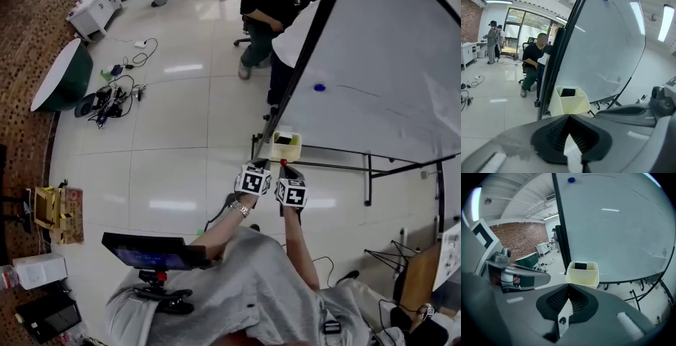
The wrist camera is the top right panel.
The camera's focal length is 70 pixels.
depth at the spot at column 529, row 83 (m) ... 1.183
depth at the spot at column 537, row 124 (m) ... 0.066
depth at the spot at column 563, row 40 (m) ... 0.158
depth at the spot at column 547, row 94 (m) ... 0.240
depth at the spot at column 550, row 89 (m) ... 0.232
